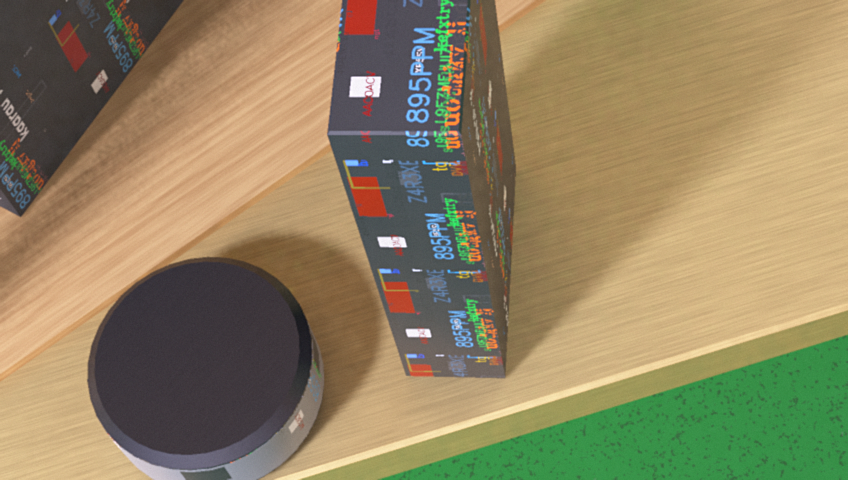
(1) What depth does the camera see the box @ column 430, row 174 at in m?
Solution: 0.472 meters
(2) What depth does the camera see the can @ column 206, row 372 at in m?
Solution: 0.590 meters
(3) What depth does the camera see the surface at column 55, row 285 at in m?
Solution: 0.648 meters
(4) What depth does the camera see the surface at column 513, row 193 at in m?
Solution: 0.641 meters
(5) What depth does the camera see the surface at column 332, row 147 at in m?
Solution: 0.462 meters
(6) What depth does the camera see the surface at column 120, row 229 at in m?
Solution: 0.656 meters
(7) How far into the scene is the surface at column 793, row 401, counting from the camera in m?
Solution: 1.483 meters
